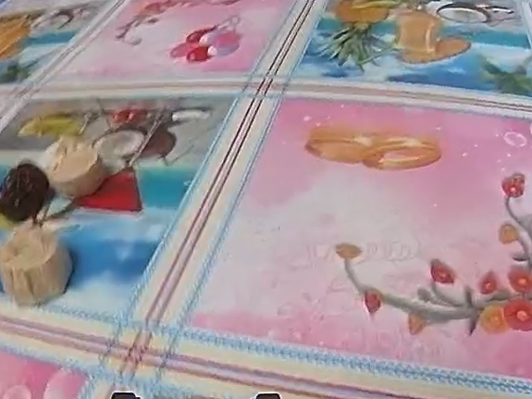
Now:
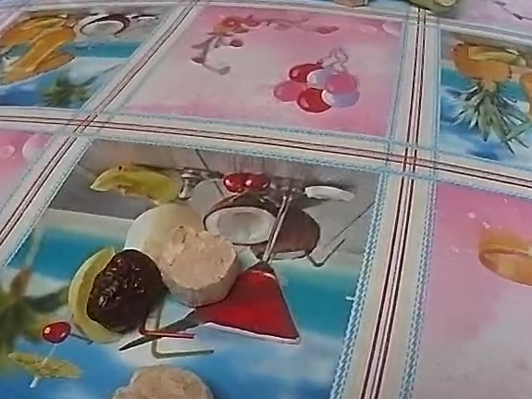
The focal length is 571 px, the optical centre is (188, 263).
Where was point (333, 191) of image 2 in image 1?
[194, 113]
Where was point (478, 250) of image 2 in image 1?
[306, 142]
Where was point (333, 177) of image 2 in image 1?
[197, 104]
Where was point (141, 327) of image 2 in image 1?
[33, 216]
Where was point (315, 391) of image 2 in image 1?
[147, 245]
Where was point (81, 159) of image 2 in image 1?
[15, 116]
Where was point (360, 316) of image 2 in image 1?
[192, 194]
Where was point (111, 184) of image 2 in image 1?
[32, 130]
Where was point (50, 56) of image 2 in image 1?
[8, 48]
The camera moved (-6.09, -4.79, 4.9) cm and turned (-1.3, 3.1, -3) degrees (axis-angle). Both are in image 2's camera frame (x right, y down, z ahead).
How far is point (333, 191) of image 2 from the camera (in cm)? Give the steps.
In image 1: (194, 113)
Lens distortion: small
Without the rotation = (194, 113) rotated by (1.3, -3.1, 3) degrees = (171, 99)
Parallax in x = 171 - 333 = -162 px
Pixels from centre = 171 - 188 = -17 px
Depth = (focal length × move right - pixels from centre × move ahead) / parallax = (571 × (-6.09) - (-17) × 4.9) / (-162) = (-3477.39 - (-83.3)) / (-162) = -3394.09 / (-162) = 21.0 cm
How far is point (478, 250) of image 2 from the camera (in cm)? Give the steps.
In image 1: (306, 142)
Lens distortion: too large to triangulate
Depth ≈ 17.8 cm
